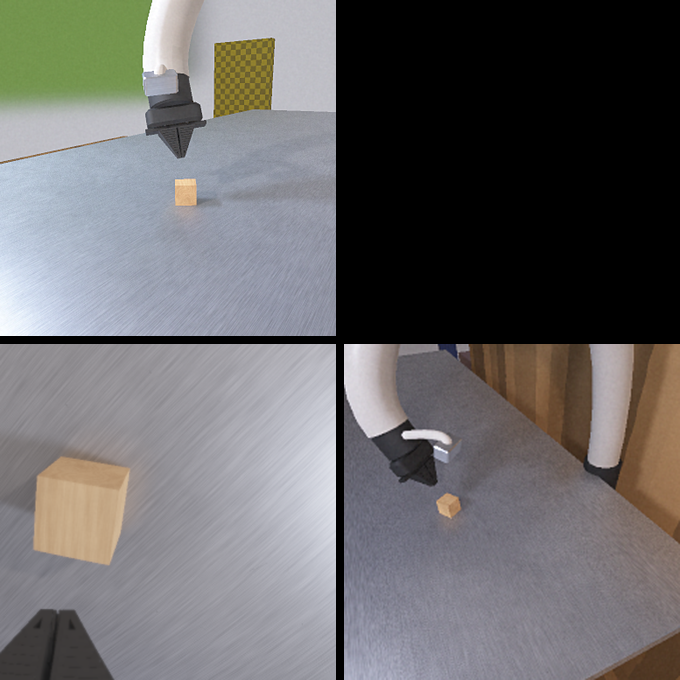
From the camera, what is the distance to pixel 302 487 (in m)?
0.175

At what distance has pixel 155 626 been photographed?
20.5 cm

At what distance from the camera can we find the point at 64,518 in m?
0.149

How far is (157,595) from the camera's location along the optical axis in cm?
19.8

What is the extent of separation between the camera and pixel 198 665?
0.704 ft

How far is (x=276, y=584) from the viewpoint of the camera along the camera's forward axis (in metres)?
0.193

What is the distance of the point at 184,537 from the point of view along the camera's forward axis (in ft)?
0.608
